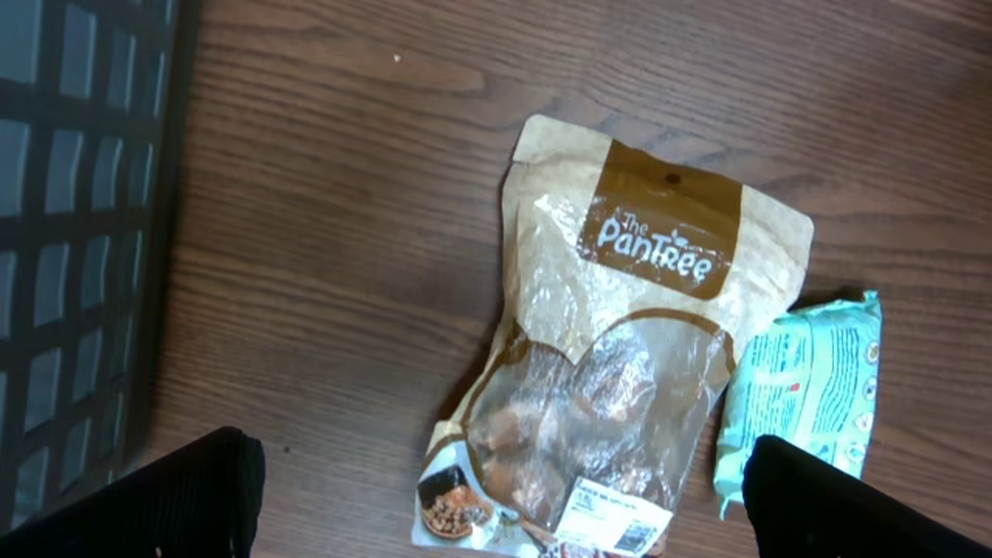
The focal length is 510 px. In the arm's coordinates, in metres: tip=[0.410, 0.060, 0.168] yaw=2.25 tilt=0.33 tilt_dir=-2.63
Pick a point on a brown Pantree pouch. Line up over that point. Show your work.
Brown Pantree pouch: pixel (656, 254)
Going straight down, the gripper lands at: (476, 300)
Offset right in the picture ≈ 0.084 m
Offset up in the picture ≈ 0.027 m
Picture right, in the arm's axes = (cos(yaw), sin(yaw)) = (cos(2.25), sin(2.25)) = (-0.628, 0.778)
Picture up, in the arm's axes = (-sin(yaw), cos(yaw)) = (-0.778, -0.628)
Move = offset right × picture right + offset up × picture up = 0.084 × (-0.628, 0.778) + 0.027 × (-0.778, -0.628) = (-0.074, 0.048) m
Goal = tip + move = (0.410, 0.060) + (-0.074, 0.048) = (0.336, 0.108) m
Length of the move = √((-0.074)² + 0.048²) = 0.088 m
Lined up before the move (within 0.02 m)? 0.088 ≥ 0.02, so no
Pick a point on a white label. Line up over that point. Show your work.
White label: pixel (611, 521)
Going straight down, the gripper lands at: (476, 300)
Offset right in the picture ≈ 0.068 m
Offset up in the picture ≈ -0.105 m
Picture right, in the arm's axes = (cos(yaw), sin(yaw)) = (cos(2.25), sin(2.25)) = (-0.628, 0.778)
Picture up, in the arm's axes = (-sin(yaw), cos(yaw)) = (-0.778, -0.628)
Move = offset right × picture right + offset up × picture up = 0.068 × (-0.628, 0.778) + (-0.105) × (-0.778, -0.628) = (0.039, 0.119) m
Goal = tip + move = (0.410, 0.060) + (0.039, 0.119) = (0.449, 0.179) m
Length of the move = √(0.039² + 0.119²) = 0.125 m
Lined up before the move (within 0.02 m)? 0.125 ≥ 0.02, so no
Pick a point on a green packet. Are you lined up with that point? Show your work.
Green packet: pixel (803, 382)
Going straight down, the gripper lands at: (476, 300)
Offset right in the picture ≈ 0.167 m
Offset up in the picture ≈ -0.036 m
Picture right, in the arm's axes = (cos(yaw), sin(yaw)) = (cos(2.25), sin(2.25)) = (-0.628, 0.778)
Picture up, in the arm's axes = (-sin(yaw), cos(yaw)) = (-0.778, -0.628)
Move = offset right × picture right + offset up × picture up = 0.167 × (-0.628, 0.778) + (-0.036) × (-0.778, -0.628) = (-0.077, 0.153) m
Goal = tip + move = (0.410, 0.060) + (-0.077, 0.153) = (0.333, 0.213) m
Length of the move = √((-0.077)² + 0.153²) = 0.171 m
Lined up (within 0.02 m)? 0.171 ≥ 0.02, so no
